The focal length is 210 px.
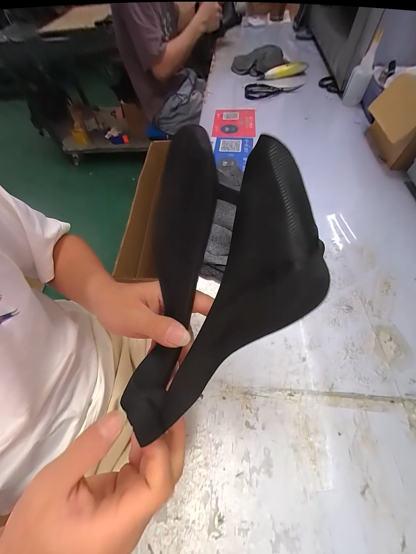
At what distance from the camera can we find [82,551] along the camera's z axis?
0.443 ft

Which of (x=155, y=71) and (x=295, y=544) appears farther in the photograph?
(x=155, y=71)

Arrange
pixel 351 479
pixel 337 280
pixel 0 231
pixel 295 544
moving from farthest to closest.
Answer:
pixel 337 280
pixel 0 231
pixel 351 479
pixel 295 544

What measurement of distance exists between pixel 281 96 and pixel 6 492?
1.096 metres

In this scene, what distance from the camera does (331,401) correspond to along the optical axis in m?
0.254

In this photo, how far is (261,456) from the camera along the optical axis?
0.232m

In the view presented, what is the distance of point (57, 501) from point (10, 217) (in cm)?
30.3

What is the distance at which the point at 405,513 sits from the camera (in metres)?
0.204

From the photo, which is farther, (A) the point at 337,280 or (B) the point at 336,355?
(A) the point at 337,280

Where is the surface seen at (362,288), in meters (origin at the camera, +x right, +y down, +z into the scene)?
(0.241, 0.018, 0.322)

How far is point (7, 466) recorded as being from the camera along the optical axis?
0.875 feet

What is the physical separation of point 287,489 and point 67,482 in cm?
21.1

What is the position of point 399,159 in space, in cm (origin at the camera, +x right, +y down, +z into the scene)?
(40.0, -24.5, 43.1)

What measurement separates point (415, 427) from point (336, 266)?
0.222m

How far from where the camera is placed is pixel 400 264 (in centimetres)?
34.2

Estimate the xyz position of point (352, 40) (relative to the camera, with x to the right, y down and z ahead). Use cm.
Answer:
(36.9, -60.2, 52.6)

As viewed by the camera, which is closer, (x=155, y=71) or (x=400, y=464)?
(x=400, y=464)

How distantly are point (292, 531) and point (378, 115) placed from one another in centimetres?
80.6

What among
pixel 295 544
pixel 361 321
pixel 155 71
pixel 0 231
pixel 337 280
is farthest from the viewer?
pixel 155 71

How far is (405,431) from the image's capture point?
0.773ft

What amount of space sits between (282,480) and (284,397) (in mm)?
78

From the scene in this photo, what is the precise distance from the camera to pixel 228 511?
0.211 m

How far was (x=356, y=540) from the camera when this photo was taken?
199mm
